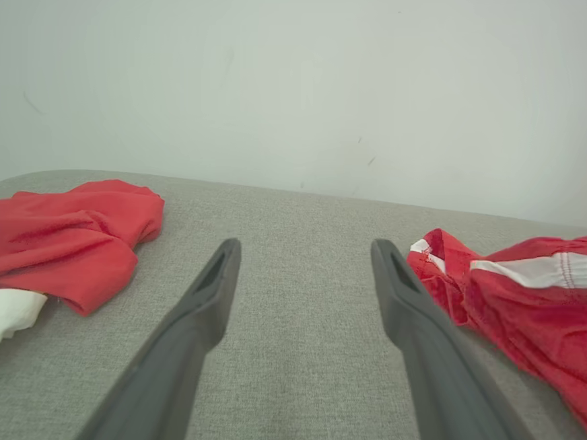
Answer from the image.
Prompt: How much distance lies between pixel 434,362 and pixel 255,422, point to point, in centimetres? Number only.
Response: 14.3

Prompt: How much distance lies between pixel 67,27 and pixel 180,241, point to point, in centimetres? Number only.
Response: 39.9

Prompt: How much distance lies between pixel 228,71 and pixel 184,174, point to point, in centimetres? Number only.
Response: 18.8

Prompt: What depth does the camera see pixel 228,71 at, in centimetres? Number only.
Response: 49.6

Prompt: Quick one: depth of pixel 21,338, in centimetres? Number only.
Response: 19.4

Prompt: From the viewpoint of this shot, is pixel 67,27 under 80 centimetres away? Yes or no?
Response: Yes

